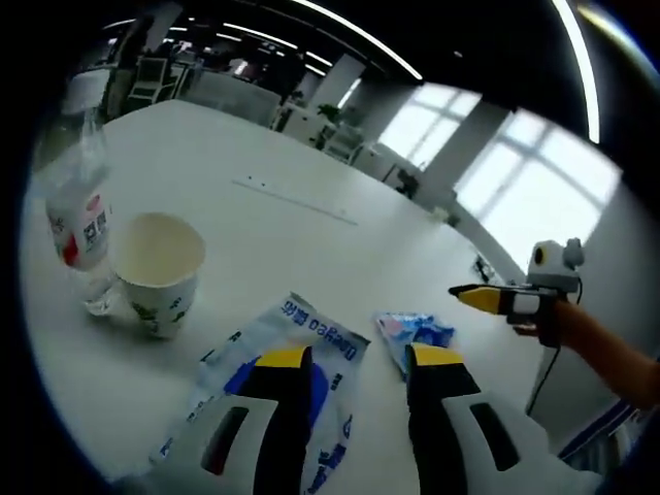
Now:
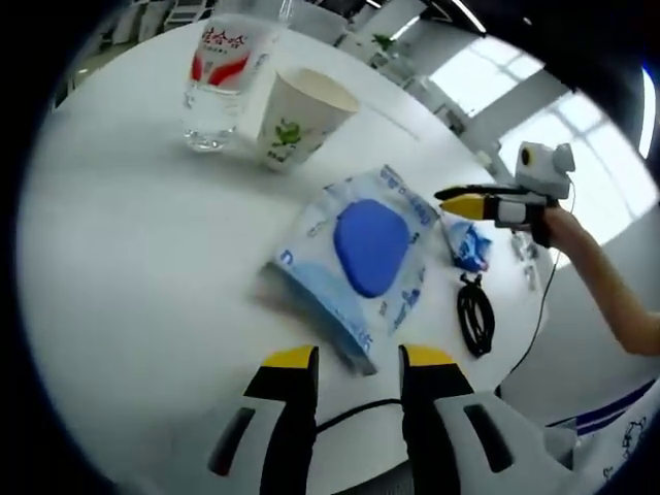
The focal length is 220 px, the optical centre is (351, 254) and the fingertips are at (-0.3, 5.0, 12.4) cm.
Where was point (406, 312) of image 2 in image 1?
[327, 475]
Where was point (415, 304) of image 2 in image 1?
[339, 462]
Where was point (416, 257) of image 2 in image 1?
[338, 406]
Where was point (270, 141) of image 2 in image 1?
[137, 315]
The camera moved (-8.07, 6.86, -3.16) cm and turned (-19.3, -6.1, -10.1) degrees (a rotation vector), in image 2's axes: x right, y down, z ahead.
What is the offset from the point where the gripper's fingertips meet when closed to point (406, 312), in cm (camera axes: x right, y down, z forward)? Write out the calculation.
In image 1: (327, 475)
Lens distortion: too large to triangulate
Depth by eye ≈ 18.7 cm
Right of the camera ≈ 5.0 cm
Down from the camera ≈ 5.2 cm
Offset = (right, down, depth) − fingertips = (5.0, 5.2, 18.7) − (-0.3, 5.0, 12.4) = (5.3, 0.2, 6.3) cm
Between the fingers? no
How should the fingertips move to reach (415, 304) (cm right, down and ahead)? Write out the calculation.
In image 1: (339, 462)
Lens distortion: too large to triangulate
Depth by eye ≈ 20.7 cm
Right of the camera ≈ 6.3 cm
Down from the camera ≈ 5.0 cm
Offset = (right, down, depth) − fingertips = (6.3, 5.0, 20.7) − (-0.3, 5.0, 12.4) = (6.6, 0.0, 8.3) cm
Between the fingers? no
